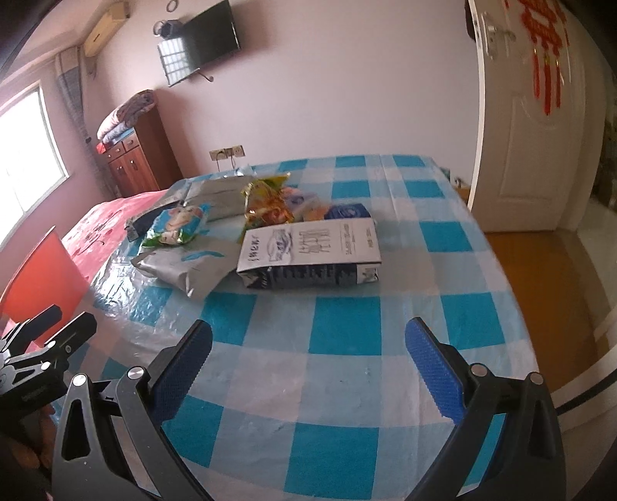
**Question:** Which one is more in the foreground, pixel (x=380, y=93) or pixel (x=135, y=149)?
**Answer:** pixel (x=380, y=93)

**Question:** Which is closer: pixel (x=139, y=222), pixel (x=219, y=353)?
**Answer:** pixel (x=219, y=353)

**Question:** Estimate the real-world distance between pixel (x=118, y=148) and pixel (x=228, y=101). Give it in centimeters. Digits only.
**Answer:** 126

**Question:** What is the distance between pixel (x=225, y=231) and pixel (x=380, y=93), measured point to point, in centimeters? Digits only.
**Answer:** 125

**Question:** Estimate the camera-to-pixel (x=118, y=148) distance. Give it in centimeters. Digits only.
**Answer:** 152

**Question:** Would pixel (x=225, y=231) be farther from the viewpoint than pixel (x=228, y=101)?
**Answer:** No

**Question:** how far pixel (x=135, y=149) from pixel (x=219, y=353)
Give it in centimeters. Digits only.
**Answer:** 217

